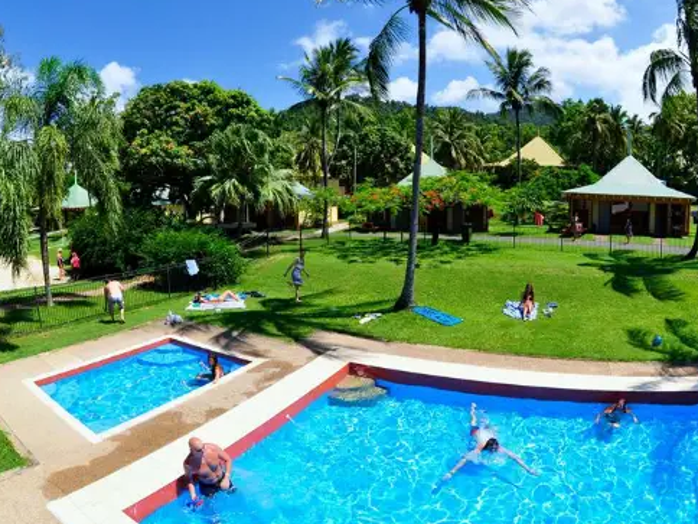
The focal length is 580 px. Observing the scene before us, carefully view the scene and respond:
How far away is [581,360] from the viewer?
46.0ft

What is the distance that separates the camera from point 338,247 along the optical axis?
104 feet

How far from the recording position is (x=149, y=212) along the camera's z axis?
28.1 meters

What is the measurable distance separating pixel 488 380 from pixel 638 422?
3079 millimetres

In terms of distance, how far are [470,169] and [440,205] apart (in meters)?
30.5

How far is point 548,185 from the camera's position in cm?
4395

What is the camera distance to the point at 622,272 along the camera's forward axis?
2191 cm

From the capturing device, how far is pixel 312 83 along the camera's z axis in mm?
34255

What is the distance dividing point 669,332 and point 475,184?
16787 mm

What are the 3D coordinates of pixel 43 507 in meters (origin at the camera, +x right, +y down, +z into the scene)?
(-4.29, 3.45, 8.30)

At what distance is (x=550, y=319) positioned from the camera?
17.0 meters

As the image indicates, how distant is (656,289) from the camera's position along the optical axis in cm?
1937

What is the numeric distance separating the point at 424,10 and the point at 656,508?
13736 millimetres

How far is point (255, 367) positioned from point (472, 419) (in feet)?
17.5

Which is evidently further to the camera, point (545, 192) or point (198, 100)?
point (545, 192)

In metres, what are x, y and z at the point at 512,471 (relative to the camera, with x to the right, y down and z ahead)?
(2.93, 3.73, 10.27)

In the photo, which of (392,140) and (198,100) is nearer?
(198,100)

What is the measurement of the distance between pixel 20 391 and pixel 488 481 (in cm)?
992

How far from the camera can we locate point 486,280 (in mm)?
21647

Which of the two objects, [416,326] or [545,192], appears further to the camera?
[545,192]

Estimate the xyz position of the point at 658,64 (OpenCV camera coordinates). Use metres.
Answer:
(12.55, -8.01, 22.93)

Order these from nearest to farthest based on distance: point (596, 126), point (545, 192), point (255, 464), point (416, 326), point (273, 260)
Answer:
point (255, 464) → point (416, 326) → point (273, 260) → point (545, 192) → point (596, 126)

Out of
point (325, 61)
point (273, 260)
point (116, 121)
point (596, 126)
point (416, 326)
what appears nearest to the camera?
point (416, 326)
